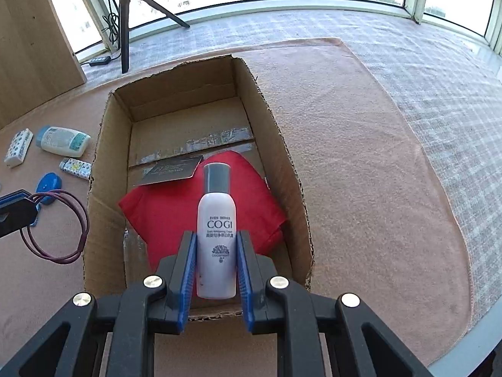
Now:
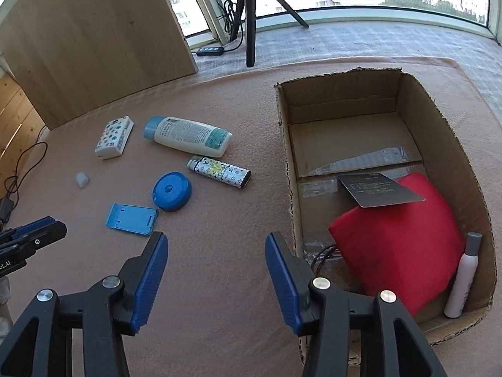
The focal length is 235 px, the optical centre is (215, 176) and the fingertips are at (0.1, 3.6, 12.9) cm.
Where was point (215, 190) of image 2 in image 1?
[75, 184]
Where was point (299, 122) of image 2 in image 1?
[142, 119]
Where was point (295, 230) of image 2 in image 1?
[90, 209]
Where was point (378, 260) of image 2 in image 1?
[149, 230]
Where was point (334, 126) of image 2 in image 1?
[171, 118]
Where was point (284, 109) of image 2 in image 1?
[119, 111]
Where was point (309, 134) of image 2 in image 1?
[148, 128]
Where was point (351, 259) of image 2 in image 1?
[139, 232]
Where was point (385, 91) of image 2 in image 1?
[218, 79]
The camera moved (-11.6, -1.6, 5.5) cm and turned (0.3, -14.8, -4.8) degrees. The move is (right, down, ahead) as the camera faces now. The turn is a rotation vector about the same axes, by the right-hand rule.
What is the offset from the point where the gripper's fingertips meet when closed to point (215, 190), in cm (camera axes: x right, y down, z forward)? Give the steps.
Same point in image 1: (75, 184)
Lens distortion: too large to triangulate
Depth by eye ≈ 27.0 cm
Right of the camera = (x − centre x) × depth / focal length = (215 − 215) × 27.0 / 235 = 0.0 cm
Down from the camera = (y − centre y) × depth / focal length = (190 − 176) × 27.0 / 235 = 1.6 cm
Offset = (right, down, depth) − fingertips = (0.0, 1.6, 27.0) − (0.1, 3.6, 12.9) = (-0.1, -2.0, 14.1) cm
Would the fingertips close on that exact spot? no
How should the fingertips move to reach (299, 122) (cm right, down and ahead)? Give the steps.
Same point in image 1: (142, 119)
Lens distortion: too large to triangulate
Depth by eye ≈ 26.9 cm
Right of the camera ≈ 10.3 cm
Down from the camera ≈ -6.5 cm
Offset = (right, down, depth) − fingertips = (10.3, -6.5, 26.9) − (0.1, 3.6, 12.9) = (10.2, -10.1, 14.0) cm
Would the fingertips close on that exact spot? no
